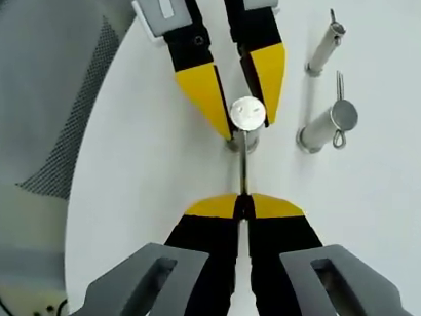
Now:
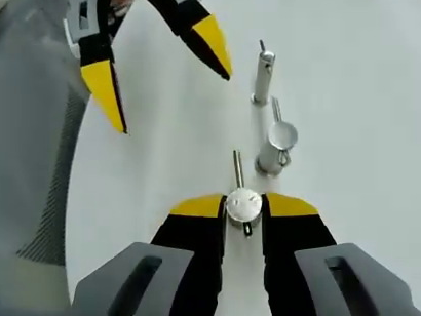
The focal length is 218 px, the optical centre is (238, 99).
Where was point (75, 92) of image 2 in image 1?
[109, 24]
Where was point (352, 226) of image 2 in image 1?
[369, 222]
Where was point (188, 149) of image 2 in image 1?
[231, 104]
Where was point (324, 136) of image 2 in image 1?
[368, 125]
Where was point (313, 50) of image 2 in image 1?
[372, 35]
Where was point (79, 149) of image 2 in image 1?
[109, 83]
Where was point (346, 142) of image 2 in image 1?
[385, 136]
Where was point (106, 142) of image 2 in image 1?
[140, 80]
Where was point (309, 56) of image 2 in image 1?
[367, 40]
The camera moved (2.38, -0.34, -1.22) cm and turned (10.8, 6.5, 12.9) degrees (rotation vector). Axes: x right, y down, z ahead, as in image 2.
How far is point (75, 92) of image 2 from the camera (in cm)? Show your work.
In image 1: (109, 24)
Lens distortion: too large to triangulate
Depth by eye ≈ 23.7 cm
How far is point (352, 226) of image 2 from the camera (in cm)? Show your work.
In image 1: (369, 222)
Lens distortion: too large to triangulate
Depth by eye ≈ 15.0 cm
